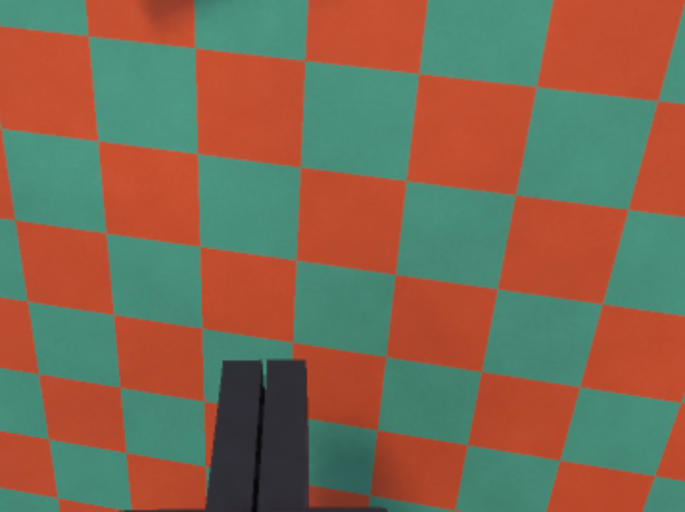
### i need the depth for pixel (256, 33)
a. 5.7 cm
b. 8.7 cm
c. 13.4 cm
c.

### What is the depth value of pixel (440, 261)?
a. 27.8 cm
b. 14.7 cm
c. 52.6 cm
b.

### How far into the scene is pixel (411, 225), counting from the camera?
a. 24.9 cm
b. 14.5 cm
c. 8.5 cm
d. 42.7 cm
b.

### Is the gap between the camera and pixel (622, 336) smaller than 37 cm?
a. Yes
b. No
a.

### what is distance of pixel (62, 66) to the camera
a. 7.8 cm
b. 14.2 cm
b.

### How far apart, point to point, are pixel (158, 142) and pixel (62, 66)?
2.0 cm

